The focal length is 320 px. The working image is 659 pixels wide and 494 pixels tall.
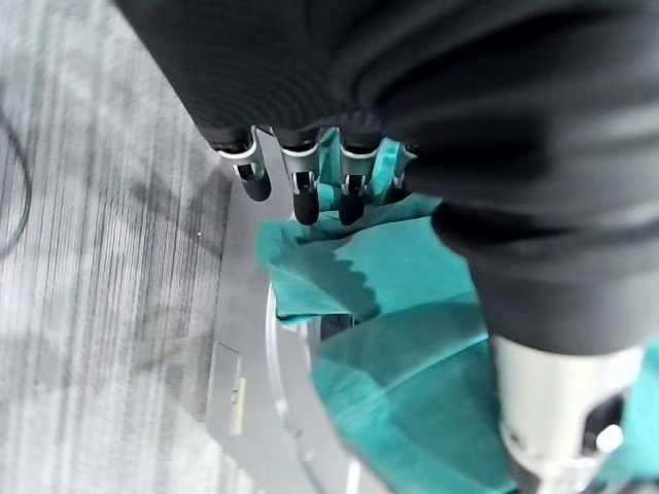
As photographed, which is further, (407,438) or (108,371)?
(108,371)

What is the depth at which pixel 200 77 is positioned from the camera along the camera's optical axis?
72 millimetres

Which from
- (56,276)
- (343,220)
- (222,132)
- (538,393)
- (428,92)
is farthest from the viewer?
(56,276)

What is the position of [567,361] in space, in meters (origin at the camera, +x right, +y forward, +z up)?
(0.048, 0.067, -0.020)

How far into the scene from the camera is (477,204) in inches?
2.25

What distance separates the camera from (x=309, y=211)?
6.82 inches

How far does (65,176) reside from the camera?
42.4 cm

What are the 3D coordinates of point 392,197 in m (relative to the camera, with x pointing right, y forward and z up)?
(0.032, 0.189, 0.040)

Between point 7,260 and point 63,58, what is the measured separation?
270 millimetres

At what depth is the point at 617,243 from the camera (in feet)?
0.166

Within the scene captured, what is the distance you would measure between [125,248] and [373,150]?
486 mm

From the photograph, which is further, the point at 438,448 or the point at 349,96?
the point at 438,448

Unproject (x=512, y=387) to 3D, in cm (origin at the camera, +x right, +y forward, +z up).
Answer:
(4.5, 8.3, -3.1)

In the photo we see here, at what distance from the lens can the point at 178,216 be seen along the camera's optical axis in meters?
0.530

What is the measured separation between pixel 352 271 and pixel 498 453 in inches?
3.69

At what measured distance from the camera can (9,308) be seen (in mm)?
393

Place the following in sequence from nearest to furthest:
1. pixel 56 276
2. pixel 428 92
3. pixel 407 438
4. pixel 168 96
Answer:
pixel 428 92 < pixel 407 438 < pixel 56 276 < pixel 168 96

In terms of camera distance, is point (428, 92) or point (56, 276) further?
point (56, 276)

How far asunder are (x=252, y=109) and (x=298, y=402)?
387 millimetres

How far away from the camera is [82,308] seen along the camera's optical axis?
449 mm

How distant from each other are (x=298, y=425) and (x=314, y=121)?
399 mm

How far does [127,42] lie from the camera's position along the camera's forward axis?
463 mm

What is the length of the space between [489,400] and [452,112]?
10.6cm
